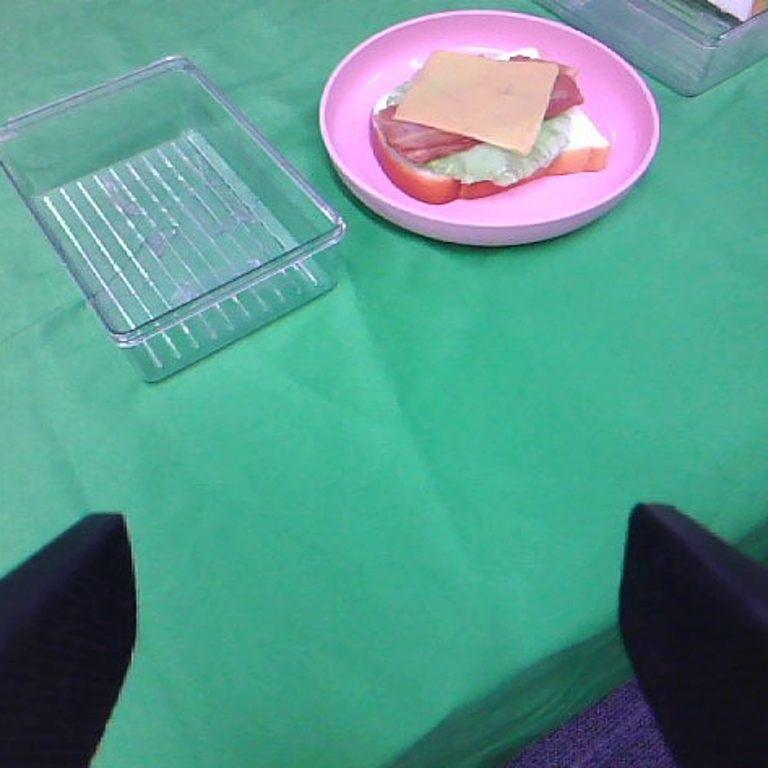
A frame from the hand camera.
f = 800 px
(1) What left-right shift would put the TCP in line with the plate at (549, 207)?
1: 0.112 metres right
2: 0.112 metres left
Solution: 1
(2) How far back from the lens is the plate?
1: 0.725 metres
2: 0.490 metres
Solution: 2
(3) Starting from the current fingertip position, how should the arm move in the gripper frame to reach the sandwich at (481, 125)?
1: 0.071 metres right, 0.029 metres up and 0.407 metres forward
2: 0.071 metres left, 0.029 metres down and 0.407 metres forward
3: 0.071 metres left, 0.029 metres up and 0.407 metres forward
4: 0.071 metres right, 0.029 metres down and 0.407 metres forward
Solution: 1
(4) Checking alignment with the tray at (192, 236): does the arm go left or right?
1: right
2: left
Solution: 2
(5) How far forward of the tool tip is the tray at (192, 236), along the tool axis?
1: 0.147 metres
2: 0.380 metres
3: 0.091 metres
4: 0.236 metres
Solution: 2
